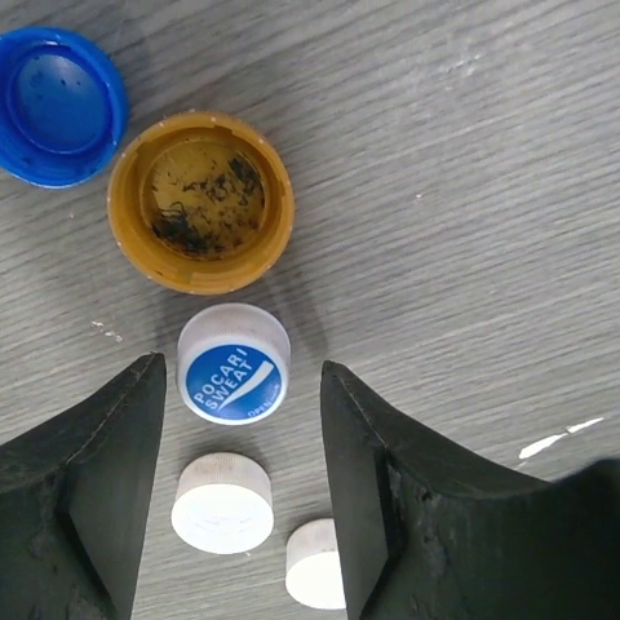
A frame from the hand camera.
fingertips to the orange cap at 200,190, forward component along the gripper's axis only? Tell me briefly.

Looks like 23 mm.

how far the white cap at 222,516 from gripper fingers
Tell me briefly.

50 mm.

aim check on the orange cap at 200,190, tolerance 20 mm

no

